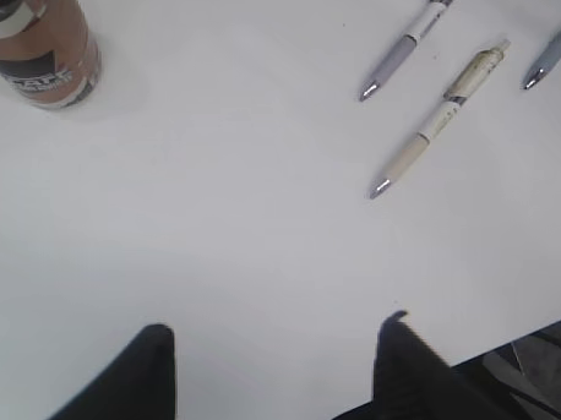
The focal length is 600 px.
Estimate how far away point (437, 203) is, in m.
0.415
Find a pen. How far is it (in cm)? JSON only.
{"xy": [486, 61], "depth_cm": 41.8}
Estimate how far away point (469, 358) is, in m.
0.409
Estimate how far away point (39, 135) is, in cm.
38.9
